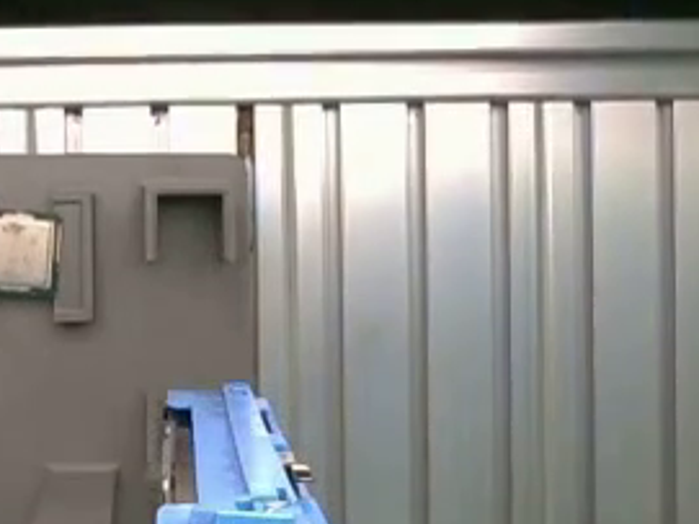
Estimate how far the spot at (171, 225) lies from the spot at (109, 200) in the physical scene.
around 3.0 centimetres
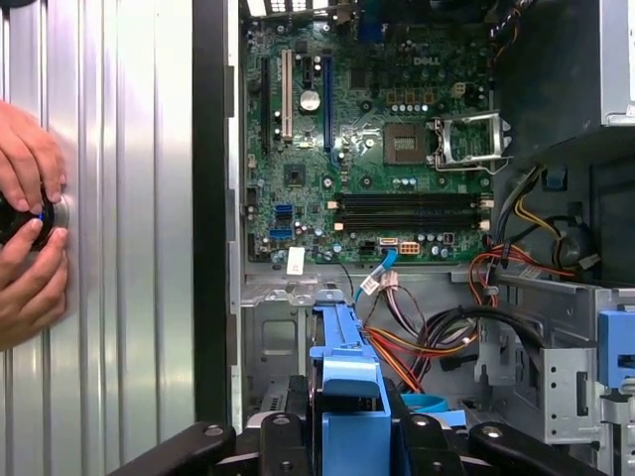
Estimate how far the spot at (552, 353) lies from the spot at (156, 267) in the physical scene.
around 36.1 centimetres
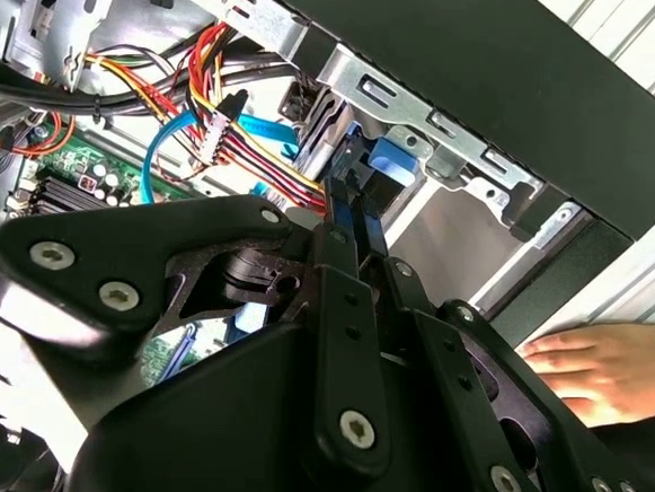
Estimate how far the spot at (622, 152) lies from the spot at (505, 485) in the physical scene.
around 11.7 centimetres
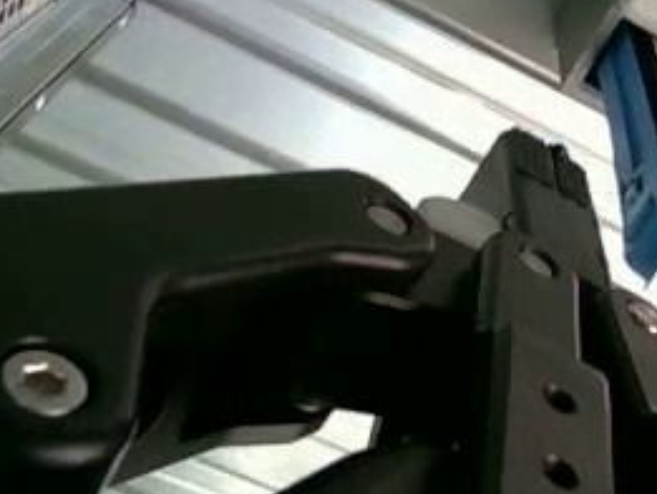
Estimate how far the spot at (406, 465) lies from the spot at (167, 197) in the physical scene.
around 3.6 centimetres
